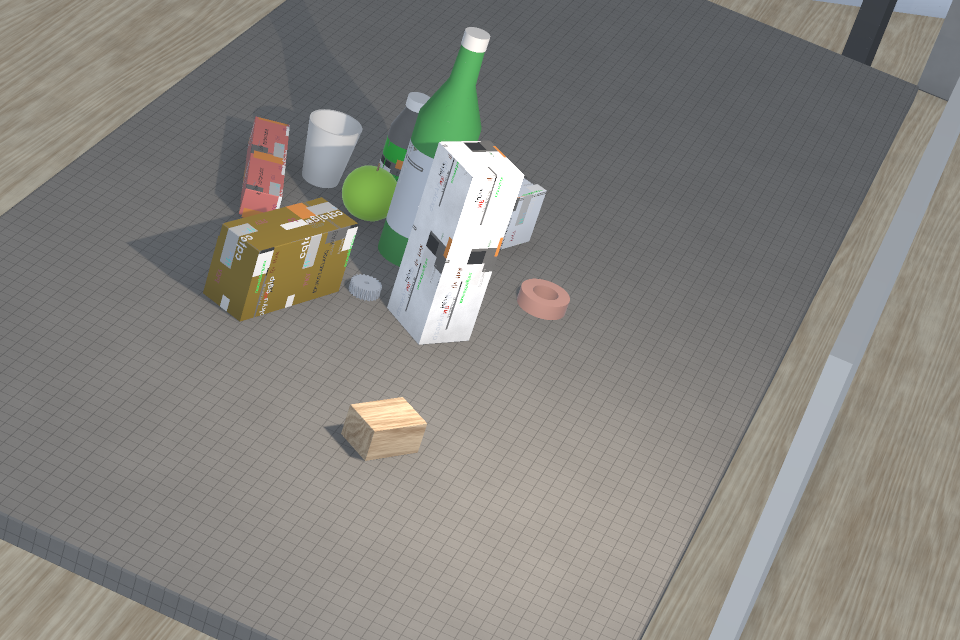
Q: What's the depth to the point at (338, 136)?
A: Looks like 3.00 m.
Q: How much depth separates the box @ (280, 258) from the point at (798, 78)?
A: Just about 1.07 m.
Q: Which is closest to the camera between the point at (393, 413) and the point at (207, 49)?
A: Closer: the point at (393, 413)
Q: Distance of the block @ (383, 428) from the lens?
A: Somewhere near 2.56 m.
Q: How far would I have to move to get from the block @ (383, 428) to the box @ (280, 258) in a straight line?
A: I'd say 0.27 m.
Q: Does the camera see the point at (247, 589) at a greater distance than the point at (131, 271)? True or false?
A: False
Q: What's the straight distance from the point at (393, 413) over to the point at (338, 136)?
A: 0.53 m
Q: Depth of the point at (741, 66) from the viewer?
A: Approximately 3.77 m.
